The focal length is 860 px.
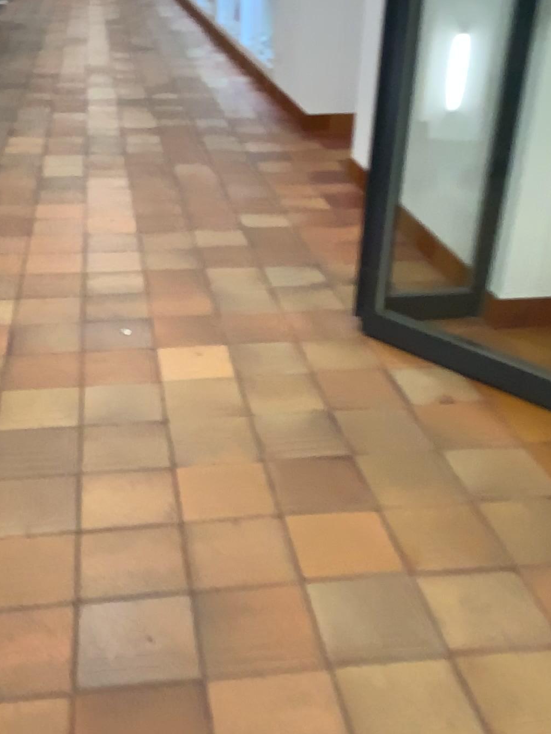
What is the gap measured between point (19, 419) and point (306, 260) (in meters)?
1.69

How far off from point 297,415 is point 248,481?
0.37 m

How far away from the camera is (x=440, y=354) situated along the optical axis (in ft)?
9.54

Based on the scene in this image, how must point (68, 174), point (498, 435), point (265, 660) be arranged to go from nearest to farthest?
point (265, 660) → point (498, 435) → point (68, 174)

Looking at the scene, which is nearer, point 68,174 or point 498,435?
point 498,435

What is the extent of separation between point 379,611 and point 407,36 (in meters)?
1.81

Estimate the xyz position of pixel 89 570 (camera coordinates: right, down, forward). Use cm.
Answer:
(-43, 47, 195)

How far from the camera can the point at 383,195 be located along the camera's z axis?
115 inches

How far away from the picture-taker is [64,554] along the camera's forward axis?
78.7 inches

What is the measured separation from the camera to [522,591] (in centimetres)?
195

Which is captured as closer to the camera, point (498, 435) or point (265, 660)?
point (265, 660)

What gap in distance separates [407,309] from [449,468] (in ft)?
3.04

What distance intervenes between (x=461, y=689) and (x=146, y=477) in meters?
0.99

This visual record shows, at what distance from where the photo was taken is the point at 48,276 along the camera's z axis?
354 cm

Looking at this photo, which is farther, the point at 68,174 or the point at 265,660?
the point at 68,174

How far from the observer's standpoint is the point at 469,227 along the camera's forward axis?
358 centimetres

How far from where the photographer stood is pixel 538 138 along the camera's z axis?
2.93 metres

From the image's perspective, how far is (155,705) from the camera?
5.31ft

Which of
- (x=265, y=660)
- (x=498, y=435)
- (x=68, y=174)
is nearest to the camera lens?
(x=265, y=660)

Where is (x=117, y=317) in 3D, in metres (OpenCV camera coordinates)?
(-0.59, -0.18, 3.20)

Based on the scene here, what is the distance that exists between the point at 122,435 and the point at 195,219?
2.00 meters

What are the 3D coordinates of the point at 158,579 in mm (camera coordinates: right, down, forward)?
(-267, 486, 1943)

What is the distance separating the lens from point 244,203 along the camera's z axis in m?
4.49
